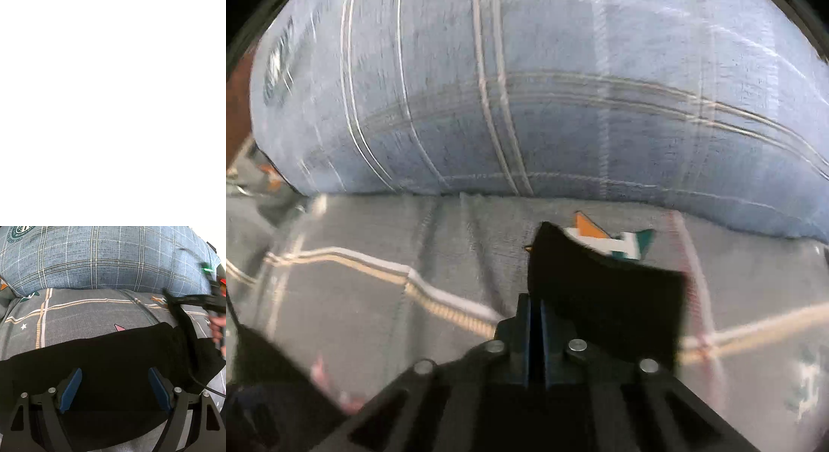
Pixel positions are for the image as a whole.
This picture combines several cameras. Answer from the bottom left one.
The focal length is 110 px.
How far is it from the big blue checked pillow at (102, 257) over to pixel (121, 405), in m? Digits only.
0.345
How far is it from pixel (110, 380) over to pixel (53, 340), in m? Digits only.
0.114
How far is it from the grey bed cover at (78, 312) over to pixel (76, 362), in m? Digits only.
0.121
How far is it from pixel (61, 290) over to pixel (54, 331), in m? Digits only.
0.165
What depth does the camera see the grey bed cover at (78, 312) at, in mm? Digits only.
210
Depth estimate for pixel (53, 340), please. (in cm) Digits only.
15.9
